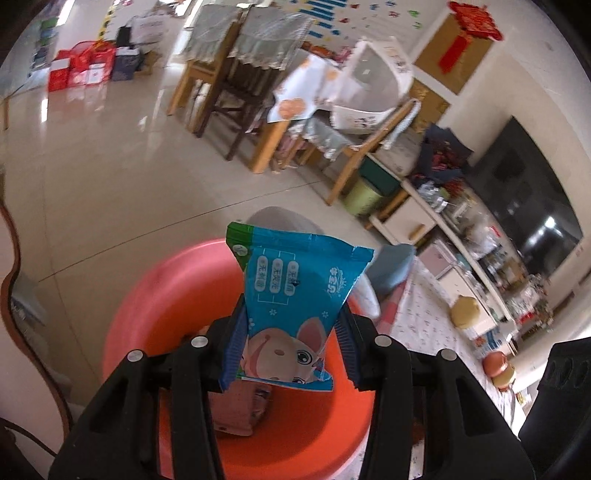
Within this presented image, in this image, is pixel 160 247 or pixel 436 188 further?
pixel 436 188

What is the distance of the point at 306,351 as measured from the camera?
0.102m

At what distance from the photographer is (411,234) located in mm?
1337

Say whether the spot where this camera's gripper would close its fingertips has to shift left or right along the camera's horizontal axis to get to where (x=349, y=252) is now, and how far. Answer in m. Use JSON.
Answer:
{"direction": "right", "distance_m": 0.028}

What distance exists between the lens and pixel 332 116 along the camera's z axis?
1.061 metres

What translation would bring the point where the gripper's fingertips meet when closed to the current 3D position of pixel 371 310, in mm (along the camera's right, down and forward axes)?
(118, 67, 178)

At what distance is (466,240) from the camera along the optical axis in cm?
116.2

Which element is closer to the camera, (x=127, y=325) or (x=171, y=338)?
(x=127, y=325)

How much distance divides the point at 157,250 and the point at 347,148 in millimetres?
1131

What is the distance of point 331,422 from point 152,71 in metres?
3.452

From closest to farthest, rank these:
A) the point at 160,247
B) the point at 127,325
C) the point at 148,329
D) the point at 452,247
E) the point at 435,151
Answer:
the point at 127,325 → the point at 148,329 → the point at 160,247 → the point at 435,151 → the point at 452,247

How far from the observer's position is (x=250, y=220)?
1.211 feet

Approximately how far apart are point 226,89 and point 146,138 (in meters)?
0.565

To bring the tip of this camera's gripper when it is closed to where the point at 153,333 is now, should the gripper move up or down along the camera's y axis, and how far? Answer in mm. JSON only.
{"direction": "down", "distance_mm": 35}

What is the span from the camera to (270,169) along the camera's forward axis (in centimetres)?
143.9

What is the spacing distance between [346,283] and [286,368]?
0.054m

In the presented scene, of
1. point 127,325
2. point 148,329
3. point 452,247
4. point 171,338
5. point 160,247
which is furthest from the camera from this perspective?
point 452,247

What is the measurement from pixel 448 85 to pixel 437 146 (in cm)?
57.0

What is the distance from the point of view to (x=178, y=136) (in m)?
1.216

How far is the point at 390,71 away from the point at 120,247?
140.2cm

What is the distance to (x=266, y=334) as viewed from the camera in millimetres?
105

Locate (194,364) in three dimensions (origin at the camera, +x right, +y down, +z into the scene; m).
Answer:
(-0.033, 0.042, 0.063)

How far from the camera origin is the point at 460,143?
1.150 metres

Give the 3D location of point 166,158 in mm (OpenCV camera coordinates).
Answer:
(-674, -443, 1030)

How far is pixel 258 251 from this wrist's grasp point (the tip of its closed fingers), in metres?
0.043

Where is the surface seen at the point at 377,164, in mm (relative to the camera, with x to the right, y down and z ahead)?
(574, -516, 1390)
